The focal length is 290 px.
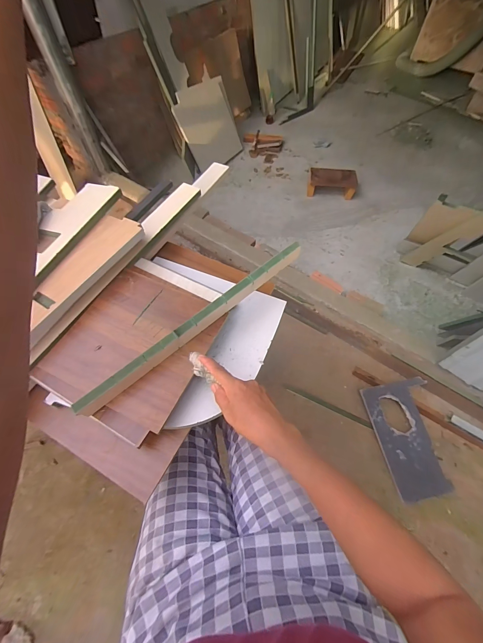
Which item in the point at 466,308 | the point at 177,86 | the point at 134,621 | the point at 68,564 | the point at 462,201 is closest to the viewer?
the point at 134,621

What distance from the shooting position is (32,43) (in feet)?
4.069

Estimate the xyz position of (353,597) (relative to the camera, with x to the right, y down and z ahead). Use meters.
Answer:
(0.140, 0.347, 0.359)

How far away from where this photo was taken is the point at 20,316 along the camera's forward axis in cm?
10.2

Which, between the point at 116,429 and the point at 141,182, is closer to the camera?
the point at 116,429

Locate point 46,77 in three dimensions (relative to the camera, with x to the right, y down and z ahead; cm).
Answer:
(-93.9, -117.7, 138.0)

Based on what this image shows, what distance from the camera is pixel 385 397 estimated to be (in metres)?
1.051

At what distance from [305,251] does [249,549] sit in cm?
156.3

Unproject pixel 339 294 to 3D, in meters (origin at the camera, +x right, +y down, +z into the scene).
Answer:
(0.469, -0.129, 1.367)

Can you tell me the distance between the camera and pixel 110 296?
555 mm

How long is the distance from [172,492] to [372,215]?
196.3 cm

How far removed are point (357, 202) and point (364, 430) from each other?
1.526 metres

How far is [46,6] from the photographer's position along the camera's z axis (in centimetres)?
117.4

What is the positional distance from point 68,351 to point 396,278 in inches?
64.73

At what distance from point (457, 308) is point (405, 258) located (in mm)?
374

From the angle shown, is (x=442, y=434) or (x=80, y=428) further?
(x=442, y=434)

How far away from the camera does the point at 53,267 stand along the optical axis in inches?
21.26

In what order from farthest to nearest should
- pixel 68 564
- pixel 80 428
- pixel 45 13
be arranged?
pixel 45 13 > pixel 68 564 > pixel 80 428

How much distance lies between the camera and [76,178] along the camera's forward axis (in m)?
1.767

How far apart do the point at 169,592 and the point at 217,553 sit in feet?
0.251

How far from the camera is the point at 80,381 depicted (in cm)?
48.4

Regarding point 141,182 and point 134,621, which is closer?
point 134,621

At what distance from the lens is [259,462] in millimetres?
532
